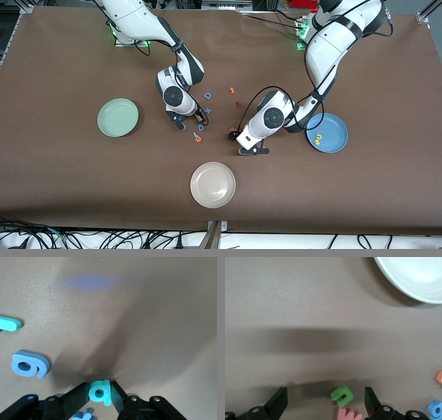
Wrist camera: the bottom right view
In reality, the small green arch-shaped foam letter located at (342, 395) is 2.4 centimeters wide.
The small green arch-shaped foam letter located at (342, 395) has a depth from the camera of 17.7 centimeters.
